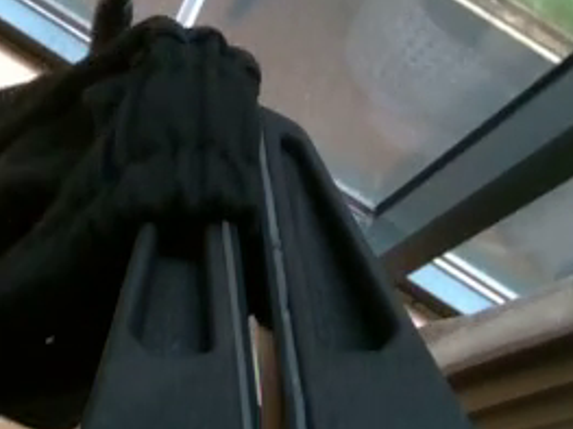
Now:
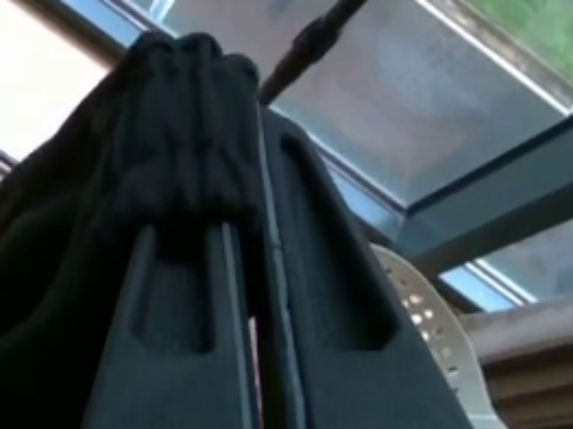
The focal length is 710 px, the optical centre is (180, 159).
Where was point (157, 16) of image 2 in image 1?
hidden
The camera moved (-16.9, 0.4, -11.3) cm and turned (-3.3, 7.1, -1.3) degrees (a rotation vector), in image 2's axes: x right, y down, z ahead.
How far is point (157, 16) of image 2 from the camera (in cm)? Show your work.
Match in image 1: hidden, so can't triangulate
Depth ≈ 162.9 cm
